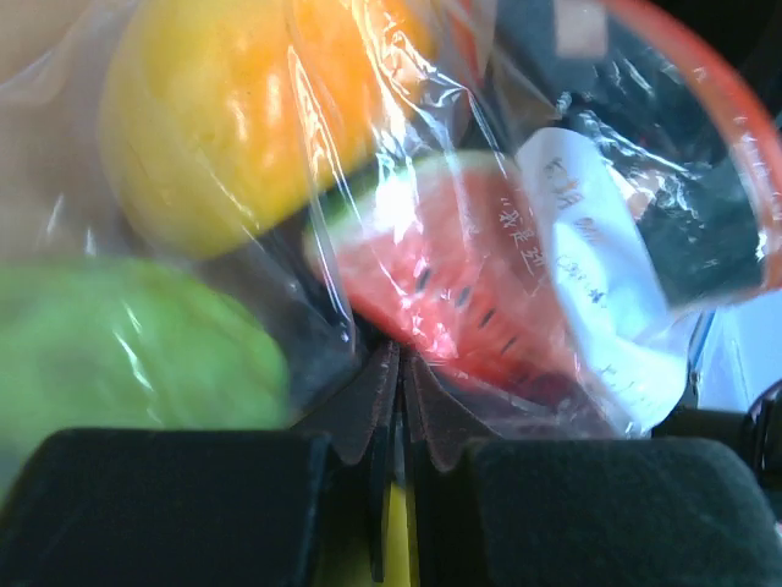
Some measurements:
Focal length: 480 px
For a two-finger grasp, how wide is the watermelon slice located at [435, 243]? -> ~5.9 centimeters
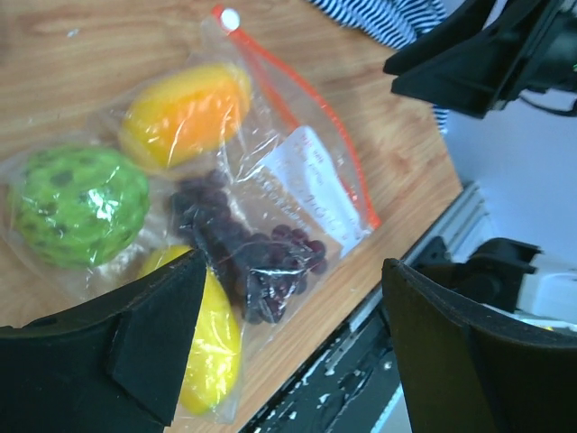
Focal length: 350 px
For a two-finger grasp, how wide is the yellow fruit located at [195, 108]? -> ~5.9 centimeters
